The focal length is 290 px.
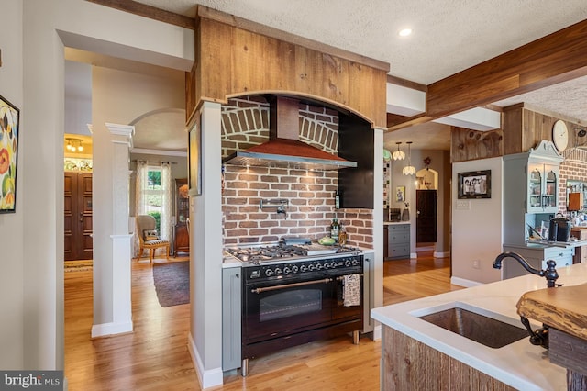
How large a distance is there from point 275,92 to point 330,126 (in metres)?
1.03

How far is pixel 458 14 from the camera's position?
6.95ft

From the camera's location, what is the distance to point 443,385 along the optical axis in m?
1.01

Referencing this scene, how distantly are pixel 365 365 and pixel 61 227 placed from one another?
8.22ft

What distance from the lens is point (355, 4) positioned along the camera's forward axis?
2.02 m

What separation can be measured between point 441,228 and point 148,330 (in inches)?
270

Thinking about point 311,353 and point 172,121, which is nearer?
point 311,353

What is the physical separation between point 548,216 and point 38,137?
5857 mm

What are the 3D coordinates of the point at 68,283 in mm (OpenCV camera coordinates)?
(-3728, 1450, 4859)

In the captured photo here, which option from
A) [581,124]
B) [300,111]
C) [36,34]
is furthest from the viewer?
[581,124]

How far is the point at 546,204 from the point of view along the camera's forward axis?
415 centimetres

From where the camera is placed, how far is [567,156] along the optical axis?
4707 millimetres

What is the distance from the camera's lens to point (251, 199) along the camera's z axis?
9.34ft

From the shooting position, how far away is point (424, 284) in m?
4.83

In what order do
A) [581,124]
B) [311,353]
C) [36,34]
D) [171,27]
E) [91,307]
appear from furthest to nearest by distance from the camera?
[581,124], [91,307], [311,353], [171,27], [36,34]

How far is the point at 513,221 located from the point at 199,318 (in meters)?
4.22

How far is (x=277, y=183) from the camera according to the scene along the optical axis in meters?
2.99

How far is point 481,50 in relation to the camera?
261cm

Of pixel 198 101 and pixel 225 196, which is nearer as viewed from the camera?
pixel 198 101

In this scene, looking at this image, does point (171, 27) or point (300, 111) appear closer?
point (171, 27)

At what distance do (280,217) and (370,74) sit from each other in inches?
65.6

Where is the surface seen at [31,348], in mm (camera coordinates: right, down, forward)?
(-1443, 841, 1617)

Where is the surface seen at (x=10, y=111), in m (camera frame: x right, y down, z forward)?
(-1.33, -0.40, 1.38)
